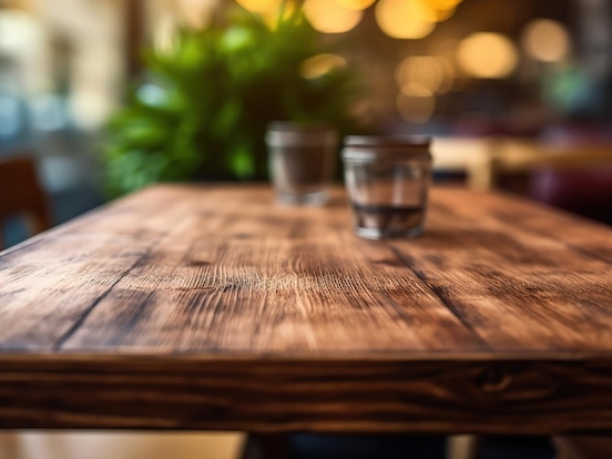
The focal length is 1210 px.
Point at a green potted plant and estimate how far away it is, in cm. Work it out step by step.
Pixel: (224, 101)
Endpoints: (104, 156), (328, 52)
Apparent size = sqrt((328 - 104)**2 + (156 - 52)**2) = 247 px
Physical size ~ 48.0 cm
Distance = focal length * physical size / apparent size = 1210 * 48.0 / 247 = 235.1 cm
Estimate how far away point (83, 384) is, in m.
1.199
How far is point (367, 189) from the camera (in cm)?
158.2
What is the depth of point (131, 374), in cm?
119.8
